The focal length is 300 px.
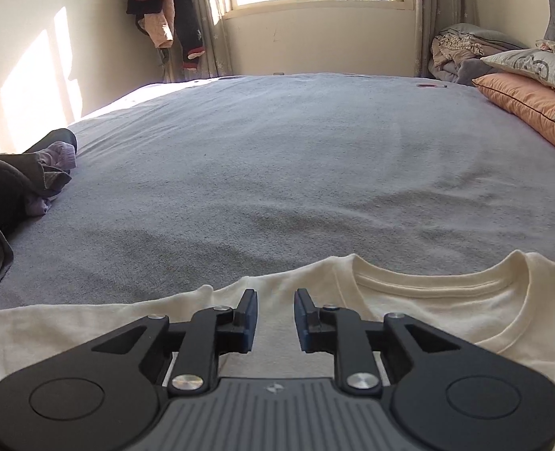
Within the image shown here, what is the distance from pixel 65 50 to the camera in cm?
129.4

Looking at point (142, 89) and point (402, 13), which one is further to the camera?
point (402, 13)

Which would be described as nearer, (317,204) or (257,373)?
(257,373)

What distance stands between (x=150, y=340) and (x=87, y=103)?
2.16m

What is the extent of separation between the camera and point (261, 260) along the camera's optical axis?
23.7cm

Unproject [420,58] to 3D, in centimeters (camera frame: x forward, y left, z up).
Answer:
(163.0, -97.8, 113.4)

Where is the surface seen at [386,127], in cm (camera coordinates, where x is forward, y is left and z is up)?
(48.8, -19.6, 17.5)

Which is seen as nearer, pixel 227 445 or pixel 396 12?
pixel 227 445

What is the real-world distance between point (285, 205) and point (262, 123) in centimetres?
32.0

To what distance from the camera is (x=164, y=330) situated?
8.0 centimetres

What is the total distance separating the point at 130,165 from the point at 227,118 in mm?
260

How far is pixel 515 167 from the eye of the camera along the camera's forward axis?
1.091ft

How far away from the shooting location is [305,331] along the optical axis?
9.2 cm

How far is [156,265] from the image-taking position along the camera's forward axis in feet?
0.78

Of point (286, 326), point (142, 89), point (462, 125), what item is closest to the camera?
point (286, 326)

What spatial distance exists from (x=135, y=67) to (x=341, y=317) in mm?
2470

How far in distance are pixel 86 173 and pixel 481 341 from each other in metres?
0.60

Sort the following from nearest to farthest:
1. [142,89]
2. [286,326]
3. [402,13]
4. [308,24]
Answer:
[286,326]
[142,89]
[402,13]
[308,24]

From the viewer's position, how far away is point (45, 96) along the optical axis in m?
1.28

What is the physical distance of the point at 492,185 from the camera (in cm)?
29.8

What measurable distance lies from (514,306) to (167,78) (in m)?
2.54

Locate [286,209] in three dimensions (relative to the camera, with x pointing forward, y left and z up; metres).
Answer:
(0.287, -0.009, 0.015)

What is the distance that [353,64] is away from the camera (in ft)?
6.25
